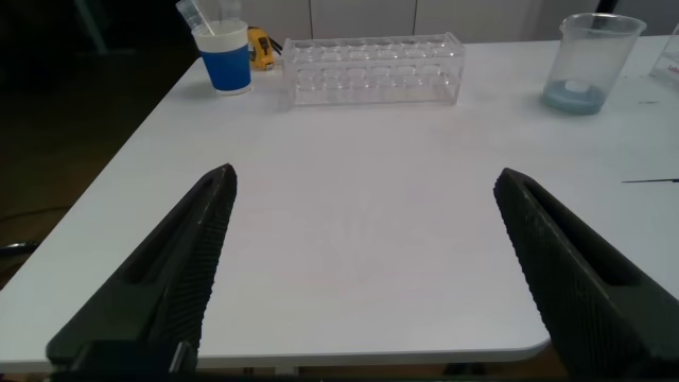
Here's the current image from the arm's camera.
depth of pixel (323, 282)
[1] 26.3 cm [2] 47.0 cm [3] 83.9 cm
[1]
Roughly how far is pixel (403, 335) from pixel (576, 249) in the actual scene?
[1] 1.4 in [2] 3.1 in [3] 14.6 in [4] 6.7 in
[4]
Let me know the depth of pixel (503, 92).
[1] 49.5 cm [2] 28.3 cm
[1]
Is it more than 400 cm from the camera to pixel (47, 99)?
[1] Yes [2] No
[2]
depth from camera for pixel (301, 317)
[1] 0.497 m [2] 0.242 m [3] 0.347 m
[2]
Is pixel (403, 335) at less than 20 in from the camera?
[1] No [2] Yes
[2]
